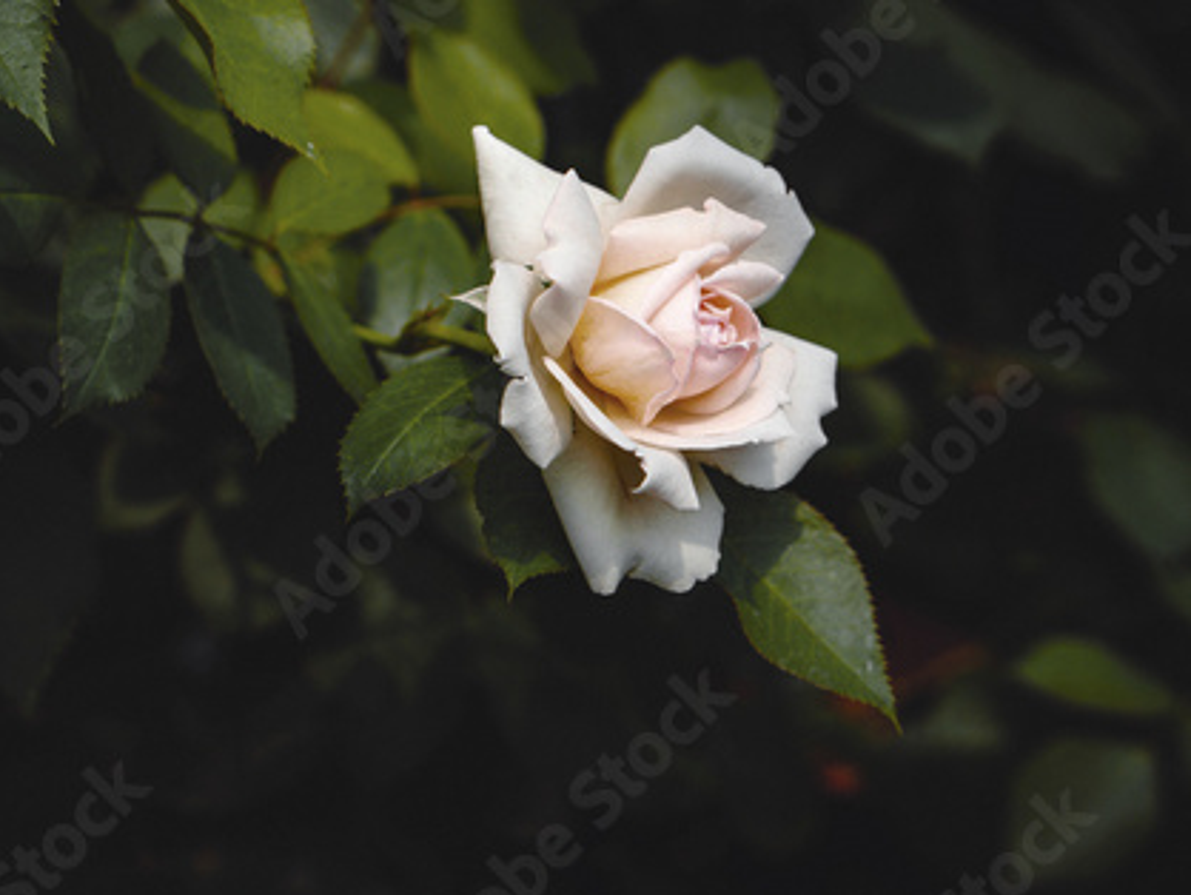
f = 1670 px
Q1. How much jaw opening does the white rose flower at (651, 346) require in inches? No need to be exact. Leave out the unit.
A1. 3

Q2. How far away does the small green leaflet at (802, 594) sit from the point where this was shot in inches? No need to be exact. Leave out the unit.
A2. 12

